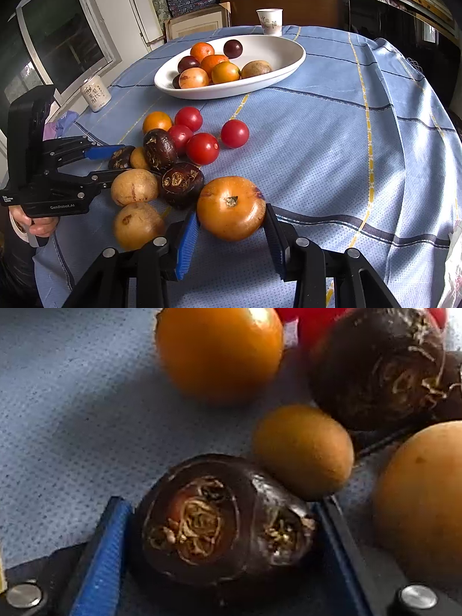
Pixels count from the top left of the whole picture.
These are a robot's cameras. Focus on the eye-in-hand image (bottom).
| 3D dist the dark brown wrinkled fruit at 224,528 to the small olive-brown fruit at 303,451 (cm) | 3.0 |
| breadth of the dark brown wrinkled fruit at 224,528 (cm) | 4.3 |
